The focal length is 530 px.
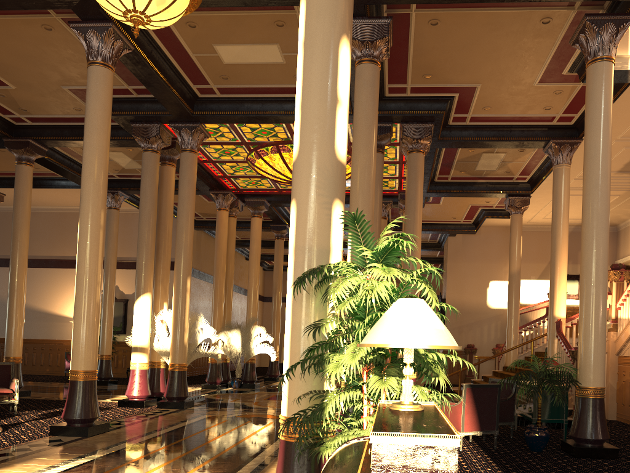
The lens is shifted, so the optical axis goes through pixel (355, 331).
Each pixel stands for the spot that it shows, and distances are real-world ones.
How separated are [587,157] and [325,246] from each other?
5524 millimetres

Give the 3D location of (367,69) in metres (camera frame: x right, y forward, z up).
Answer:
(0.09, 7.47, 3.65)

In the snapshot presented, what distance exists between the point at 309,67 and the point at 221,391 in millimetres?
12836

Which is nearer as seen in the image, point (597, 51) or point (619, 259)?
point (597, 51)

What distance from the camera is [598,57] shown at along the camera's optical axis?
727cm

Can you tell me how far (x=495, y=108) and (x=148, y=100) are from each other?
6.92m

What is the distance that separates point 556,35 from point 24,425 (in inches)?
397

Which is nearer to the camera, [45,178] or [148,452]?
[148,452]

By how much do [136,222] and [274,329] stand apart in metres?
6.56

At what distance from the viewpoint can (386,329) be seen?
6.69 ft

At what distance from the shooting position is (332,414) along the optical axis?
2.78 m

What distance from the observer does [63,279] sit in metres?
20.0

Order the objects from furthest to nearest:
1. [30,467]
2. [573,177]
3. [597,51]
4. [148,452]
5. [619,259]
[619,259] > [573,177] > [597,51] > [148,452] > [30,467]

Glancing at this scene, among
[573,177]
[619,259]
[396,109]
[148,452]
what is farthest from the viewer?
[619,259]

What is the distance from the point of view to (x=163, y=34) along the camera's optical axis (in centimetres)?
845

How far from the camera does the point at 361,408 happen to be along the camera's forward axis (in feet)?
10.1

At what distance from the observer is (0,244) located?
2025 centimetres

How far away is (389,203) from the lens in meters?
16.4

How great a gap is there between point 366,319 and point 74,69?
9.83 metres

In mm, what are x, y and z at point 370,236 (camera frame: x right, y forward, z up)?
(65, 2973, 528)

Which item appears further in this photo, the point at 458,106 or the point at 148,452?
the point at 458,106

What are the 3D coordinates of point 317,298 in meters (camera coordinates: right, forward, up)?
(-0.25, 3.30, 0.21)

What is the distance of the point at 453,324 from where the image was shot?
840 inches
